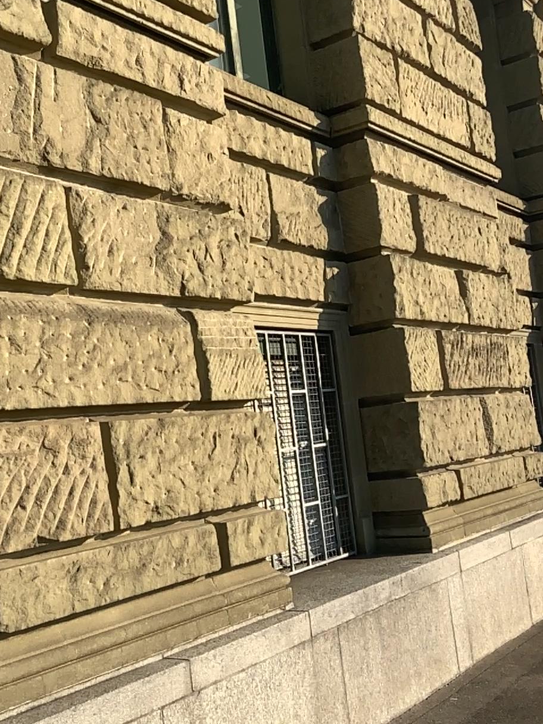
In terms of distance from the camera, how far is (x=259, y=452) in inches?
188

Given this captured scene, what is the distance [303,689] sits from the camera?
447cm

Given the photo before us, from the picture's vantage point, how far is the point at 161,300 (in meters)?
4.33

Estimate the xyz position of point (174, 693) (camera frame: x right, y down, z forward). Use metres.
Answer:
(-0.38, 1.31, 3.77)

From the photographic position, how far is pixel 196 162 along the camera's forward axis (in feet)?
16.0

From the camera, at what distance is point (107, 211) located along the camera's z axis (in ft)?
13.7

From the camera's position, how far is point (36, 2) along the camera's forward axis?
399 cm

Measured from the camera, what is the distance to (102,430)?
152 inches

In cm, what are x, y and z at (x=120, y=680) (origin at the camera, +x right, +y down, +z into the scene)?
(-57, 121, 362)

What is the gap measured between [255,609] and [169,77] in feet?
8.67

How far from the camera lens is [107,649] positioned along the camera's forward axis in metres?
3.73

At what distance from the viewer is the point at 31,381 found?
3.60 m

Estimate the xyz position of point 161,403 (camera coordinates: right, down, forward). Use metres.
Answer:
(-0.49, 0.18, 4.19)
